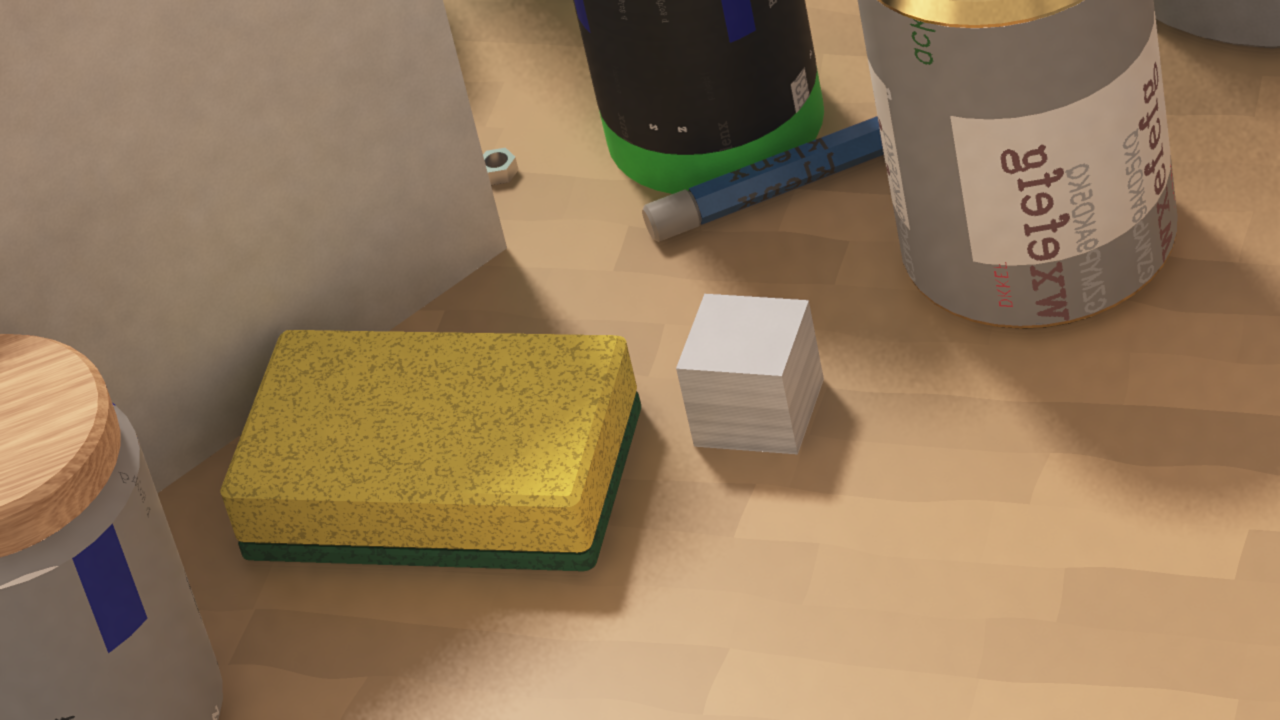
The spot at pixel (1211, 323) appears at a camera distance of 107.1 cm.
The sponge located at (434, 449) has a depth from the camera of 104.8 cm.
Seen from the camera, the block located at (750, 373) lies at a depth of 104.5 cm.
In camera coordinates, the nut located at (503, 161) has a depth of 116.6 cm.
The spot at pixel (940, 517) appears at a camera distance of 103.6 cm.
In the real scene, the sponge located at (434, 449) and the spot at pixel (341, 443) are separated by 2.5 cm, point to point.
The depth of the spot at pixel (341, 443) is 105.5 cm.
